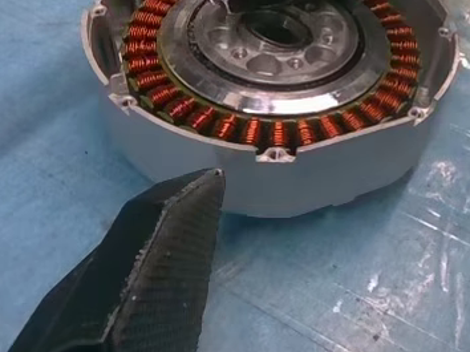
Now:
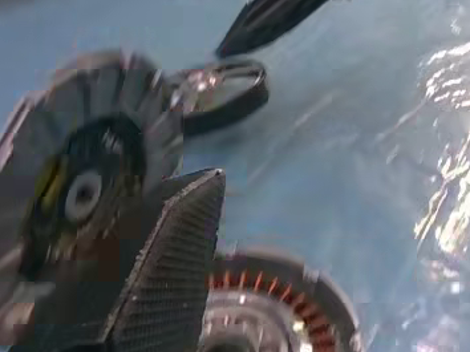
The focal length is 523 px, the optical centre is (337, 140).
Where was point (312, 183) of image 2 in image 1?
out of view
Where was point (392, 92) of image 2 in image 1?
out of view
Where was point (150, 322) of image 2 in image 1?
on the gripper
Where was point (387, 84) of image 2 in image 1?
out of view
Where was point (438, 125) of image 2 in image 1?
out of view
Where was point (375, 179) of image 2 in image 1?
out of view
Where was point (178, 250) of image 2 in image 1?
on the gripper
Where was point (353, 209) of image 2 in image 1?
out of view
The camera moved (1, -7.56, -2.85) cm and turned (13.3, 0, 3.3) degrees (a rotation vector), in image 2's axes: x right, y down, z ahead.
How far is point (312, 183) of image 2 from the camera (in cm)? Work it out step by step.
Same point in image 1: out of view, so can't triangulate
Depth by eye ≈ 29.8 cm
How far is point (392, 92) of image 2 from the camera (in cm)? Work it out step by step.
Same point in image 1: out of view, so can't triangulate
Depth by eye ≈ 39.2 cm
